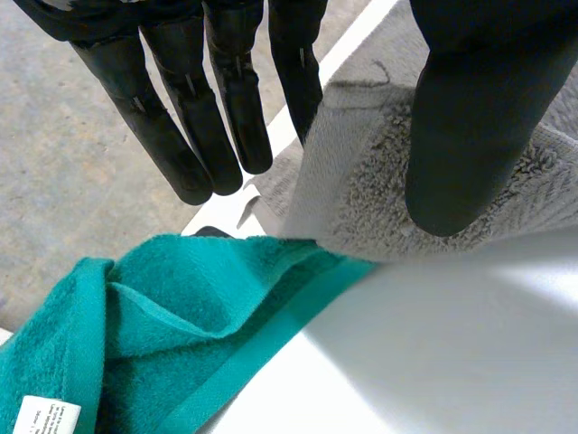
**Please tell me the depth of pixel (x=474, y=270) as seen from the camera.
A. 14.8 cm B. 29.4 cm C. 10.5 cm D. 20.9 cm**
A

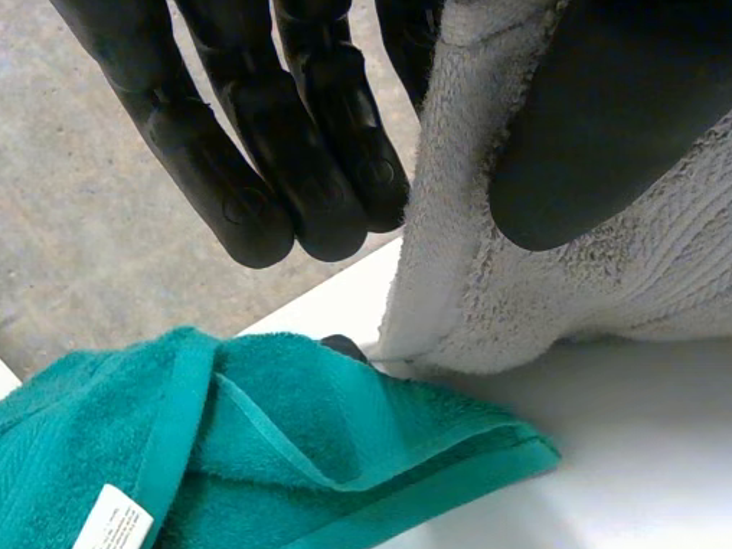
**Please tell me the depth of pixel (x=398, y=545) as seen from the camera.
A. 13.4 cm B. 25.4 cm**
B

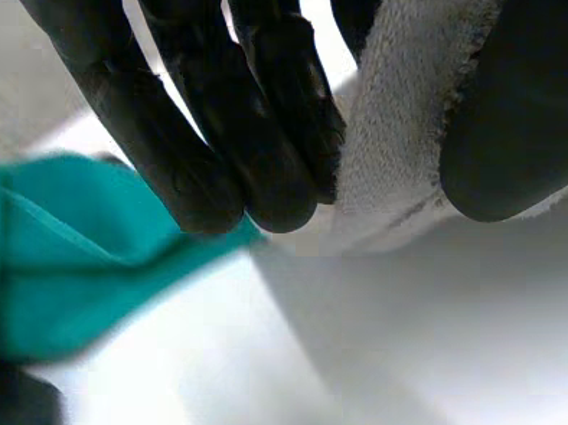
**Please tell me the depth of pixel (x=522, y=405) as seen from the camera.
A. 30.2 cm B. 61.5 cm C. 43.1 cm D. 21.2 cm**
D

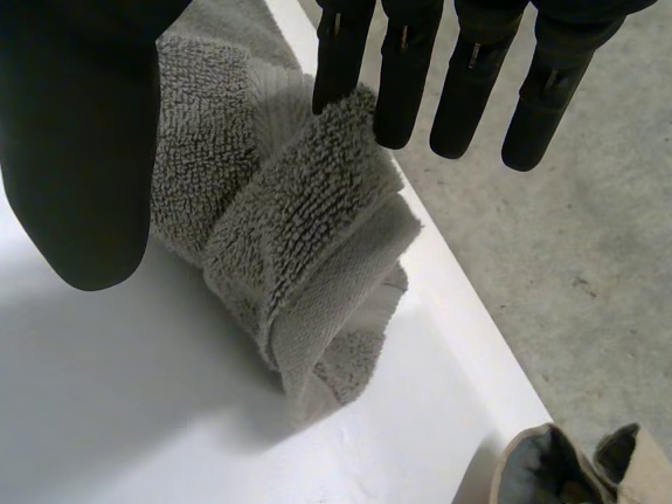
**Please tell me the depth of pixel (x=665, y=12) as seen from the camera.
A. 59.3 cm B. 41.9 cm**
B

